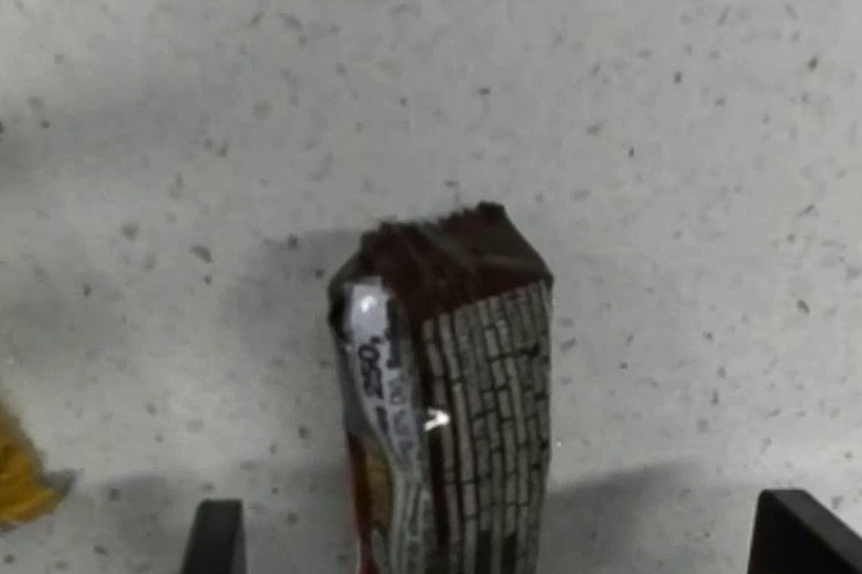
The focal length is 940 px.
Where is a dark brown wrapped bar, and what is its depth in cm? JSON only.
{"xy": [450, 462], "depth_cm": 14.2}
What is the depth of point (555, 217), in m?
0.156
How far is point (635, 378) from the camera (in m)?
0.170
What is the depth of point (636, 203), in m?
0.155
